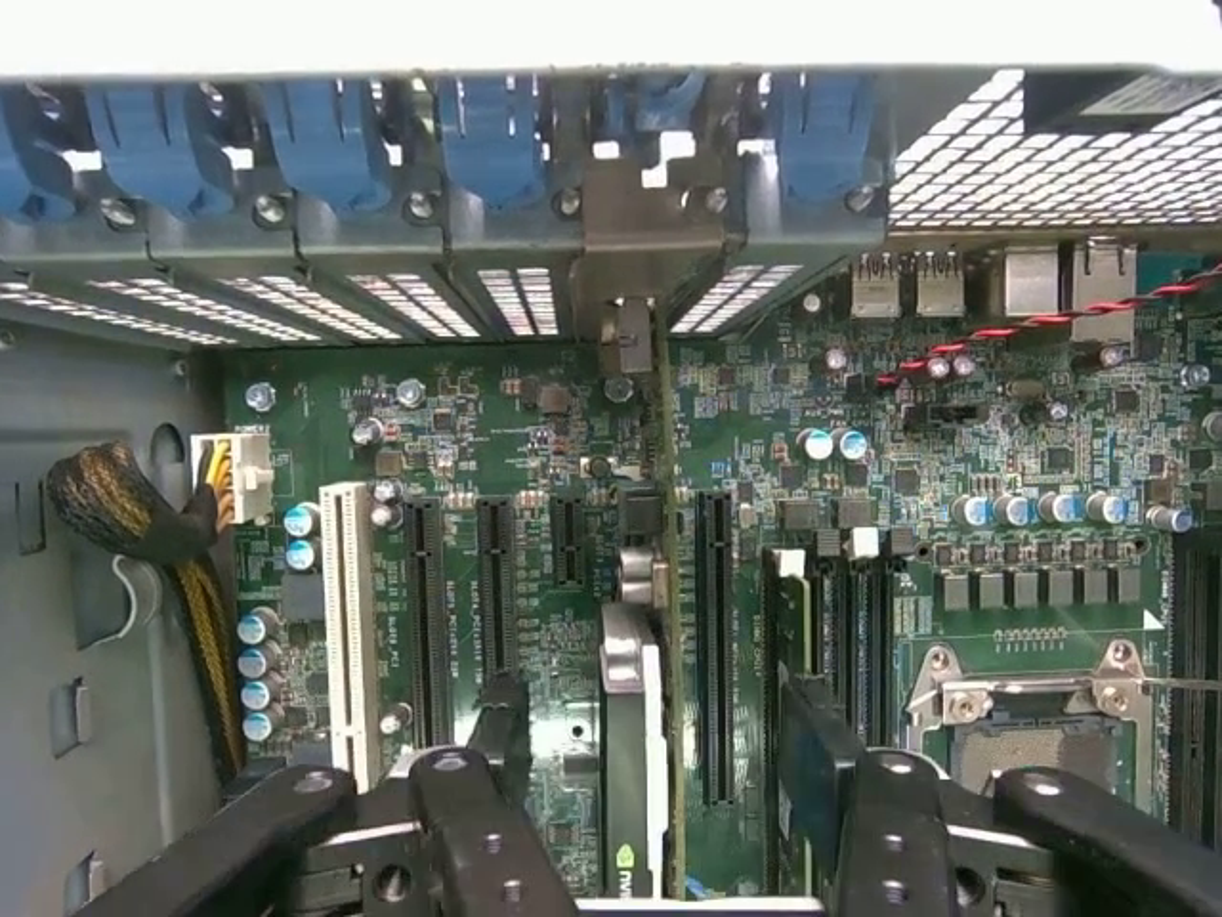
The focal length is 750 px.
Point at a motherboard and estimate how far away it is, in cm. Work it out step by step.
Position in the image: (936, 533)
Opposite edges: (242, 618), (1173, 568)
Size in pixels = √((1173 - 242)² + (618 - 568)²) = 932 px
Real size ≈ 27.0 cm
Distance from the camera = focal length · real size / size in pixels = 750 · 27.0 / 932 = 21.7 cm
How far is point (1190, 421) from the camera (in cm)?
22.1
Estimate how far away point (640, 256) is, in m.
0.11
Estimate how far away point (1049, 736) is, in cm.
22.1
